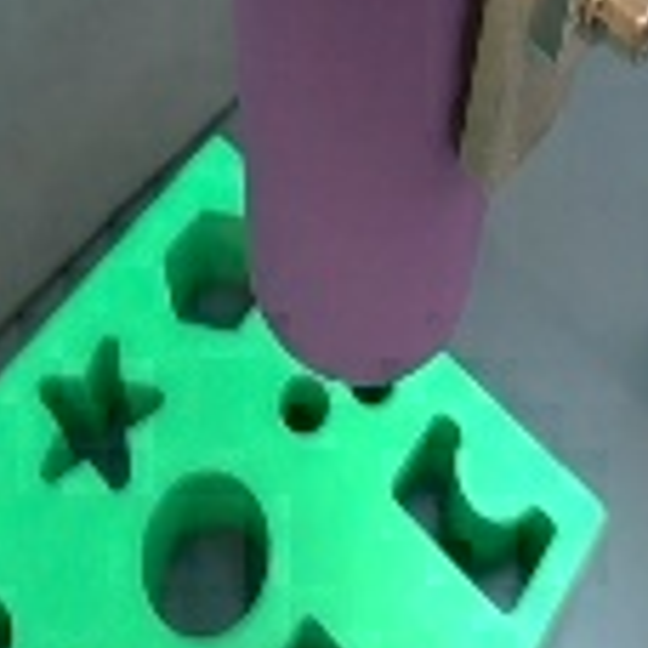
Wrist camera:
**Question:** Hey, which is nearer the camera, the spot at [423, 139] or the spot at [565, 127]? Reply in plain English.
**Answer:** Pretty sure it's the spot at [423, 139].

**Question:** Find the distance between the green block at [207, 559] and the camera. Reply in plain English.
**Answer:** It's 408 mm away.

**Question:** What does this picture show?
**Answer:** A rounded purple object is in front of a bright green board with variously shaped holes, on a grey surface.

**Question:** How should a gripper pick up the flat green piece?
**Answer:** Pinch it by an exposed outer edge.

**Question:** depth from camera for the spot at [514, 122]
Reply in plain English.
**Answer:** Close to 125 mm.

